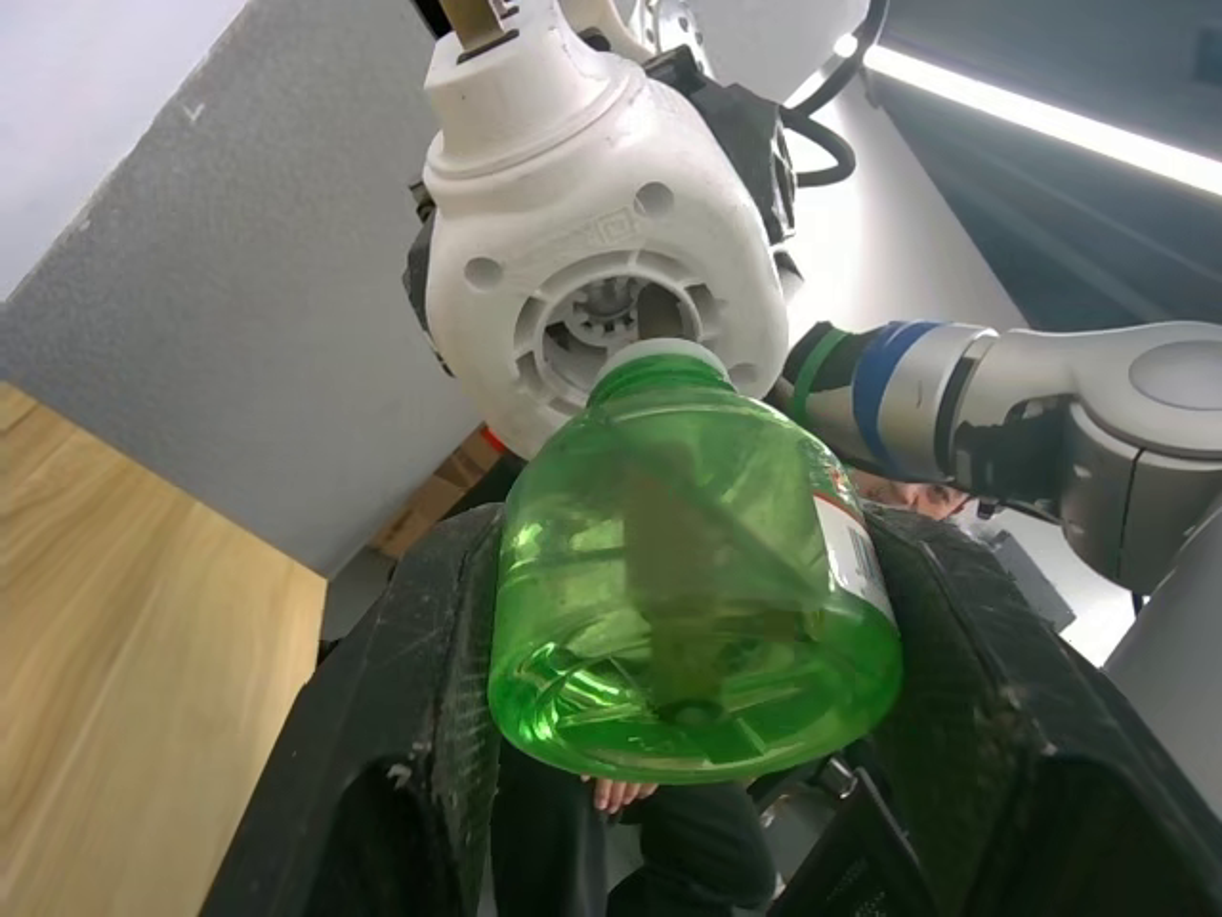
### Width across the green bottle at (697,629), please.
4.0 cm

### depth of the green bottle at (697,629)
6.9 cm

